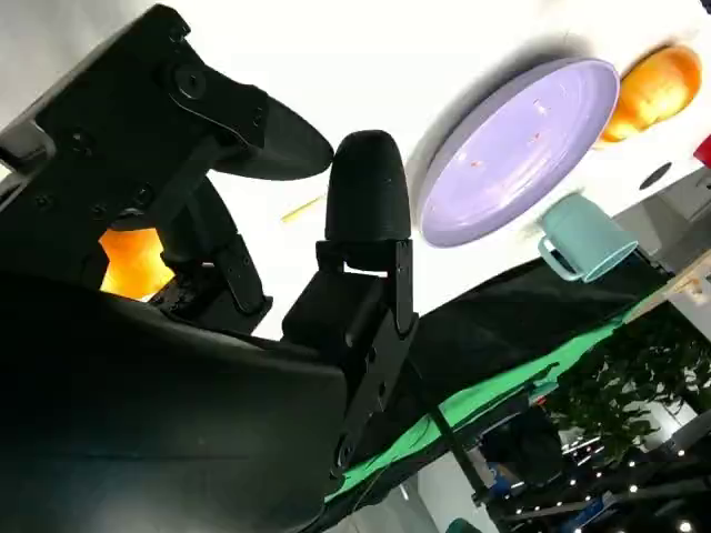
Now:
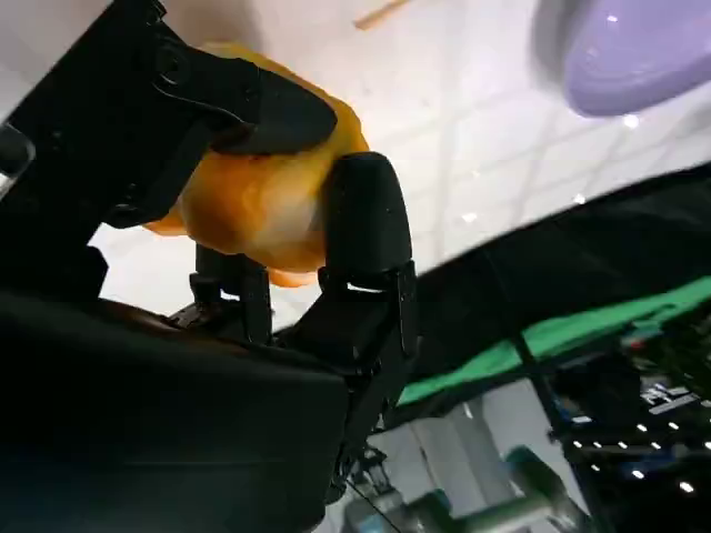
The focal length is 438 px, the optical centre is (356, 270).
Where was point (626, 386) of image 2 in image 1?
[547, 442]
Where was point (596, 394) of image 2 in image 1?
[522, 455]
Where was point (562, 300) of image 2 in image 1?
[467, 372]
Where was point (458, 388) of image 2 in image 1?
[388, 468]
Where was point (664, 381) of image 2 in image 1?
[580, 432]
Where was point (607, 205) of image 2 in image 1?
[490, 286]
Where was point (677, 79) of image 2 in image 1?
[497, 218]
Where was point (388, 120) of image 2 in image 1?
[305, 266]
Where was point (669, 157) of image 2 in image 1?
[516, 256]
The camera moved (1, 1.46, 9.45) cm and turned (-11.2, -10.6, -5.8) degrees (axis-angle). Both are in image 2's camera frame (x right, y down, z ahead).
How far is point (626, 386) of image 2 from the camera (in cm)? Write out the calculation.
In image 1: (547, 442)
Lens distortion: small
Corrected for the turn = (547, 442) rotated by (11.2, 10.6, 5.8) degrees = (621, 384)
Shift in x = 621 - 626 = -5 px, too small to triangulate
Depth ≈ 316.1 cm
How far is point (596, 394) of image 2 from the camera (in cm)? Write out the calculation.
In image 1: (522, 455)
Lens distortion: small
Corrected for the turn = (522, 455) rotated by (11.2, 10.6, 5.8) degrees = (591, 392)
Shift in x = 591 - 596 = -5 px, too small to triangulate
Depth ≈ 322.3 cm
